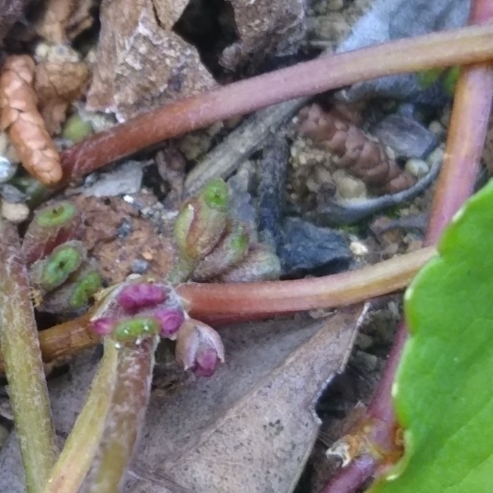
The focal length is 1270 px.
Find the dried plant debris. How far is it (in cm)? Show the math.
Location: (249, 408)
Endpoints: (128, 489), (364, 310)
Span in the image = √((364 − 128)² + (489 − 310)²) = 296 px
Actual span ≈ 1.8 cm
Depth = focal length × actual span / span in the image = 1270 × 1.8 / 296 = 7.7 cm
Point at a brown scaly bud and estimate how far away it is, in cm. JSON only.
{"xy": [26, 120], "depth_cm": 8.4}
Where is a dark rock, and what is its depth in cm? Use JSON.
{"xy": [311, 250], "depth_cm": 8.3}
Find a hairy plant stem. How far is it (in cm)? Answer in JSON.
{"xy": [245, 305], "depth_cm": 7.6}
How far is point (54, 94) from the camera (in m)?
0.087
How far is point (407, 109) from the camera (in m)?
0.088
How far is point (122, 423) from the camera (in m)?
0.068
